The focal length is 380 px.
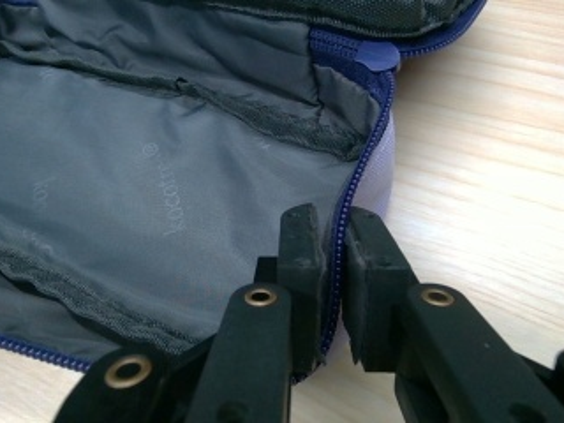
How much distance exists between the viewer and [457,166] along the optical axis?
14.6 centimetres

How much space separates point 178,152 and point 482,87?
0.431 ft

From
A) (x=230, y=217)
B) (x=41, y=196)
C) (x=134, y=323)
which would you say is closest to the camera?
(x=134, y=323)

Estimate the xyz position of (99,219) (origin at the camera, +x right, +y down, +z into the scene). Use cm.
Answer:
(-6.7, 0.3, 14.2)

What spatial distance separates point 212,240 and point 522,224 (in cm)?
10.8

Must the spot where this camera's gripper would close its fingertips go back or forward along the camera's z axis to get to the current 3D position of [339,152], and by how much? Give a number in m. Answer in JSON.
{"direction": "forward", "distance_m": 0.031}

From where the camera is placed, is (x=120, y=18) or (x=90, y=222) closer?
(x=90, y=222)

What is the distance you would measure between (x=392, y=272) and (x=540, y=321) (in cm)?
8.0

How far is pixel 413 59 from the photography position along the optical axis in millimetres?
174

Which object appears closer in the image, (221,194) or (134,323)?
(134,323)

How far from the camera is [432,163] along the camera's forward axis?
0.15m

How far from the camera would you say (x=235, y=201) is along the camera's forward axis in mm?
136

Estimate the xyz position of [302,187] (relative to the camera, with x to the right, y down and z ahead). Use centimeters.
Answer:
(0.7, -0.8, 13.4)

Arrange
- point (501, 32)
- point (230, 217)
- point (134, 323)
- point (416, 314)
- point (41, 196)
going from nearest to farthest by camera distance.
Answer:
point (416, 314) → point (134, 323) → point (230, 217) → point (41, 196) → point (501, 32)

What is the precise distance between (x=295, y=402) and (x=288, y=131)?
96 mm

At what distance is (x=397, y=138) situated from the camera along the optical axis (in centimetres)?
15.6

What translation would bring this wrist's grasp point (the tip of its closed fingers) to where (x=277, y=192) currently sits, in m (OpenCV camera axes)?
(-0.014, -0.013, 0.023)

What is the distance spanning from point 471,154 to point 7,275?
0.17m

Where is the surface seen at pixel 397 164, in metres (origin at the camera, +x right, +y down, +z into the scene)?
(0.046, -0.018, 0.150)

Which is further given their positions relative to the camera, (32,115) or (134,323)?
(32,115)

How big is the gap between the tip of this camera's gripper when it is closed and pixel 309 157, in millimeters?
42

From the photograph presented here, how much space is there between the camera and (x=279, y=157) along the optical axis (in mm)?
146

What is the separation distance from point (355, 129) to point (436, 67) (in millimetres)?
62

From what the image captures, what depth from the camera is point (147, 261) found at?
0.416ft

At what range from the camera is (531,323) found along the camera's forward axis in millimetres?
117

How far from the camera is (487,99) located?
6.23 inches

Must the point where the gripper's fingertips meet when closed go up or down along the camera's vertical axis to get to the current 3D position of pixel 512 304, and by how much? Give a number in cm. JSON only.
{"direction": "down", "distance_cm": 2.3}
